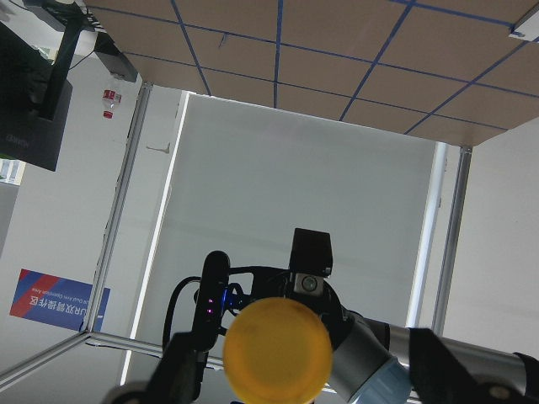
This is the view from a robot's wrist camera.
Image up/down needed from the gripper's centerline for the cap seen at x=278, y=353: down
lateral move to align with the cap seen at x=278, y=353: left 0.8 cm
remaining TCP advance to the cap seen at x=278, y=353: 5.9 cm
